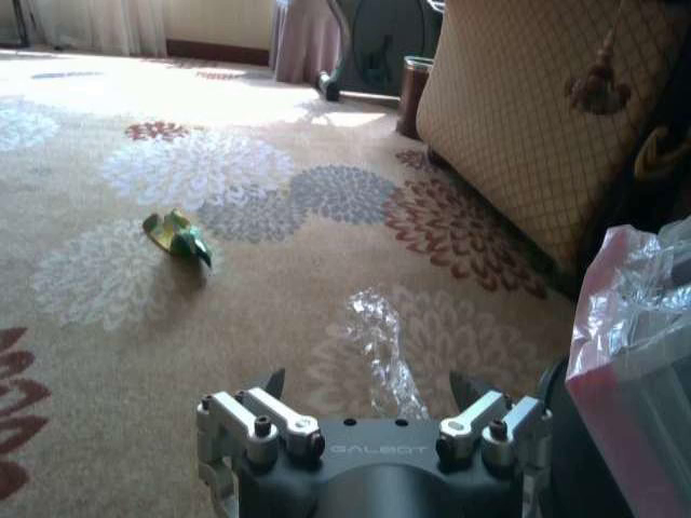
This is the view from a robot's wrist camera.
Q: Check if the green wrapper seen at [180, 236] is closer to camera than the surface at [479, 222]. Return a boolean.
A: true
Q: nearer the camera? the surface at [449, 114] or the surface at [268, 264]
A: the surface at [268, 264]
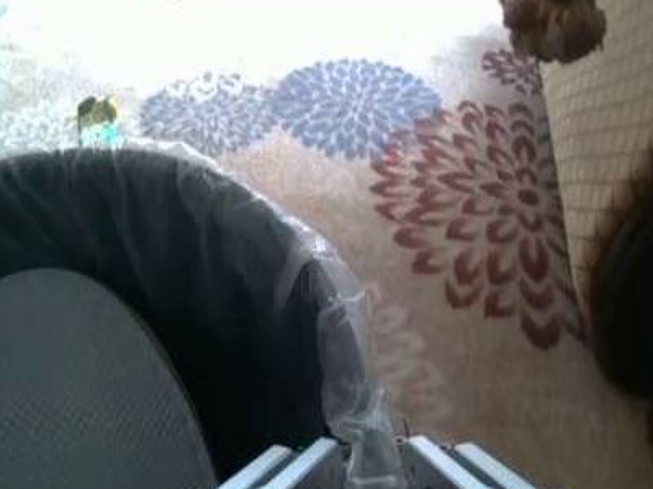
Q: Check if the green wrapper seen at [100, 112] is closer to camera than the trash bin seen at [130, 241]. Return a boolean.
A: false
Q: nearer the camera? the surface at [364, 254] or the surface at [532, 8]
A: the surface at [532, 8]
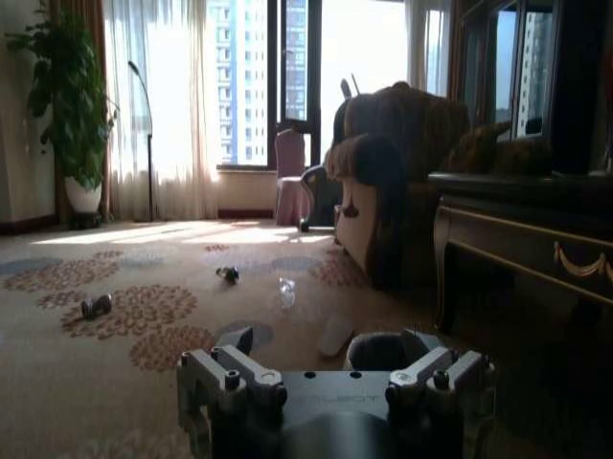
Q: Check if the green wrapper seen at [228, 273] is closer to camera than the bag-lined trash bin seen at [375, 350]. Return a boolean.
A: false
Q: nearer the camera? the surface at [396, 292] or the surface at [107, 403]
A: the surface at [107, 403]
